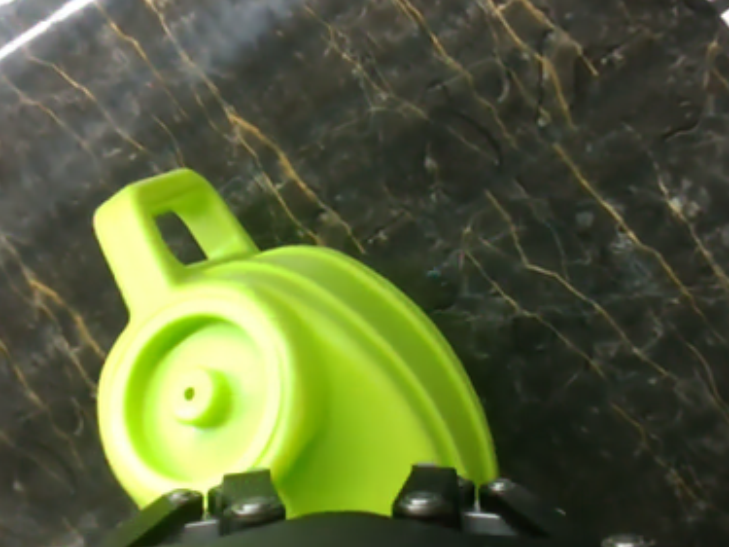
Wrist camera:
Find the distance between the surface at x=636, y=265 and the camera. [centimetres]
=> Roughly 43.9 centimetres.
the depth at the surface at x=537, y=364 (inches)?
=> 17.7 inches, roughly.
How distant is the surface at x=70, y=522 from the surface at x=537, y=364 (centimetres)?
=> Close to 27.4 centimetres.
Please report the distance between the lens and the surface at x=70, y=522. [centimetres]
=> I'd estimate 50.0 centimetres.
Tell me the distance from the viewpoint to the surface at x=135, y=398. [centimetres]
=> About 32.2 centimetres.
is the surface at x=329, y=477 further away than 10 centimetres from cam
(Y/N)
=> Y
